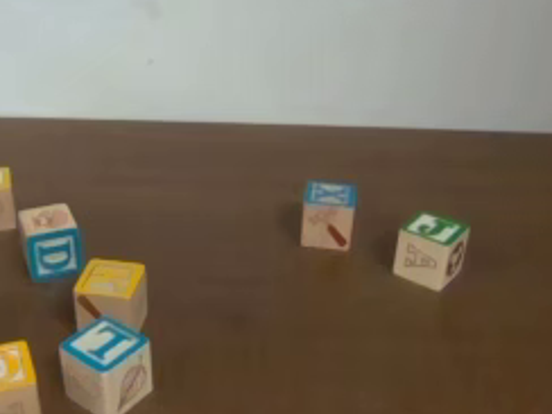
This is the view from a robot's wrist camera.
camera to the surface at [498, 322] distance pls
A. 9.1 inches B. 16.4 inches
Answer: B.
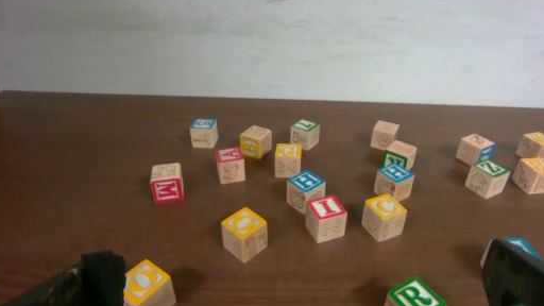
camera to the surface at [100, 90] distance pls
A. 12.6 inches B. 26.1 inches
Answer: B.
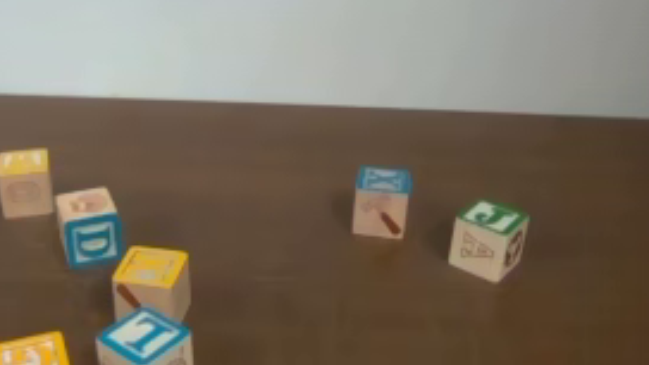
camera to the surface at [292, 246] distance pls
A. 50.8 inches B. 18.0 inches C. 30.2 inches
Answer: B.
